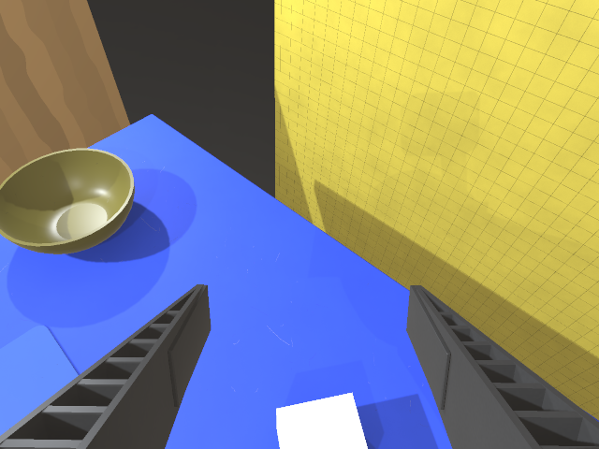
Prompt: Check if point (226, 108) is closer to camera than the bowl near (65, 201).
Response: No.

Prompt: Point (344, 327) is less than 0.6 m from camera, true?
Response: Yes.

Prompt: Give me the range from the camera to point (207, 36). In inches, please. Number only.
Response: 93.6

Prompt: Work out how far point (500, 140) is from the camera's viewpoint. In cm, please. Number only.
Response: 51.8

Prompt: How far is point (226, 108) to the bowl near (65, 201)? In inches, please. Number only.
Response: 63.3

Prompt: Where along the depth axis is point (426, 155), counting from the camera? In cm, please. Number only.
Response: 60.9

